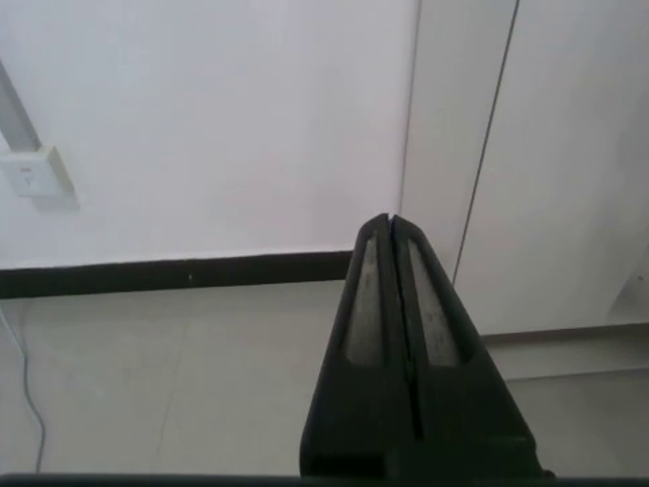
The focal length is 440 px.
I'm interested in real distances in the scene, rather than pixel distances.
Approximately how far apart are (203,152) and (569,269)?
56.8 cm

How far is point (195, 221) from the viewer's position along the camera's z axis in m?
0.79

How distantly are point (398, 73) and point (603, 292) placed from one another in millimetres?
438

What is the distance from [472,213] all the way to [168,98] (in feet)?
1.54

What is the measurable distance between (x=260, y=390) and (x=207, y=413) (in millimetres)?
88

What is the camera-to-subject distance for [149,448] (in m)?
0.67

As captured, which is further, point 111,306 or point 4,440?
point 111,306

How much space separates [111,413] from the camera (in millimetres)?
710

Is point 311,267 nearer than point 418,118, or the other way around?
point 418,118

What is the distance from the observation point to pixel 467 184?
47.4 centimetres

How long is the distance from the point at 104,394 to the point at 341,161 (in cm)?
54.3

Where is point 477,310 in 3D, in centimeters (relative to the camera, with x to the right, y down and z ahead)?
(20.8, 9.1, 58.5)

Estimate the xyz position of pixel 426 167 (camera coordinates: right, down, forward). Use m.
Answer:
(0.143, -0.108, 0.615)

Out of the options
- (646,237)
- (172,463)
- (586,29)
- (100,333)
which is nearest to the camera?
(586,29)

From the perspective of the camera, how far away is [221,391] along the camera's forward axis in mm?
731

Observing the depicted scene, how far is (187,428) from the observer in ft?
2.26

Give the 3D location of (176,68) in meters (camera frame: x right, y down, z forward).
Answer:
(-0.210, -0.248, 0.637)

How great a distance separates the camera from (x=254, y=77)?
65.1 cm

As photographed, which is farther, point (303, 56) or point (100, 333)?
point (100, 333)

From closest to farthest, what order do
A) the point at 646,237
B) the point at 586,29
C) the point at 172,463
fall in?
the point at 586,29 < the point at 646,237 < the point at 172,463

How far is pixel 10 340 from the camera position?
80.1 cm

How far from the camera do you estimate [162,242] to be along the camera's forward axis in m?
0.81

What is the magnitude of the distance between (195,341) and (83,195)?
12.07 inches
